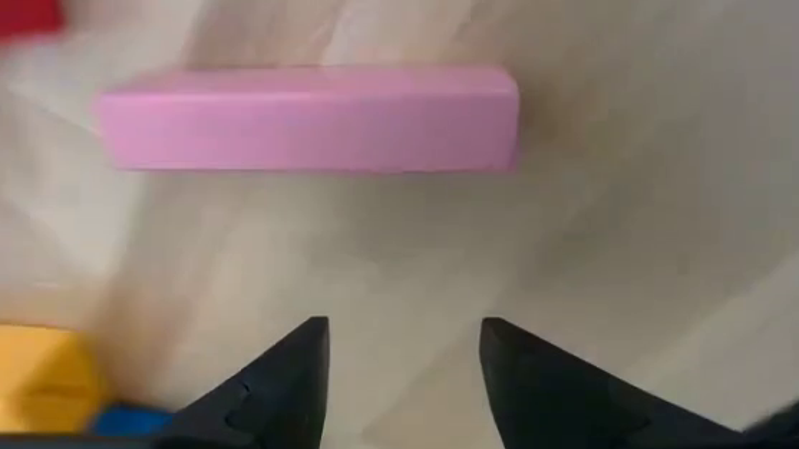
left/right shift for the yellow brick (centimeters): 11.0 to the left
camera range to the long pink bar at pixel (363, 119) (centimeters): 7.7
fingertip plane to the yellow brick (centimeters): 1.4
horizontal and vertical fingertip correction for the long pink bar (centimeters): 0.9 to the left, 5.1 up
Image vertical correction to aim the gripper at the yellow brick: down
